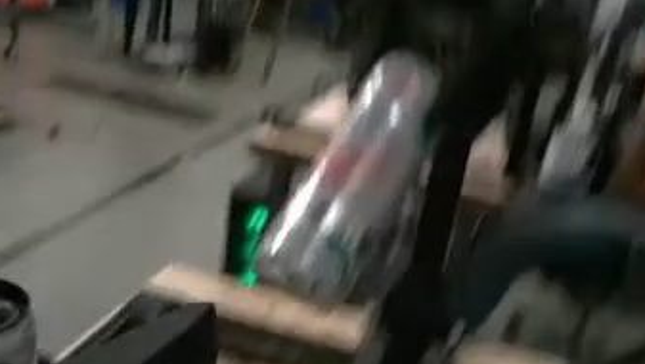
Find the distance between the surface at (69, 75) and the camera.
Approximately 5.56 metres.
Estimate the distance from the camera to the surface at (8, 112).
It's 4.53 metres away.
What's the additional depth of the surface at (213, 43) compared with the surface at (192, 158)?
1.82 metres behind.
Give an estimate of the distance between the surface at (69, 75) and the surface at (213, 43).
Around 1.29 metres.
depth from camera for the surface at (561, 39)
Estimated at 0.37 metres.
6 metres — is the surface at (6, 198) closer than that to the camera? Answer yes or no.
yes
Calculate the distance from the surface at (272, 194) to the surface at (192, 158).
Around 2.27 metres, point to point.
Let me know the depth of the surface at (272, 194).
Roughly 2.10 metres.
